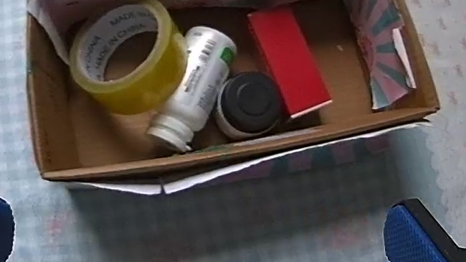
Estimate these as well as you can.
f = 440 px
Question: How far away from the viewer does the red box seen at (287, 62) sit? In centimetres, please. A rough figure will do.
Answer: 39 centimetres.

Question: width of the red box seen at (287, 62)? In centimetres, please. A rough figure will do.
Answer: 4 centimetres.

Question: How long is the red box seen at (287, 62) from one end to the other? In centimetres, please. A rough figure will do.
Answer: 10 centimetres.

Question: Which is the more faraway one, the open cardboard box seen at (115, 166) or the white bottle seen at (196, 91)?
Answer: The white bottle.

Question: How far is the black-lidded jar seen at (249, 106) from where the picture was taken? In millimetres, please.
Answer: 366 millimetres.

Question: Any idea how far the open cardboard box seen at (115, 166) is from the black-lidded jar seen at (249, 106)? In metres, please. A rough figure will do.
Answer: 0.13 metres.

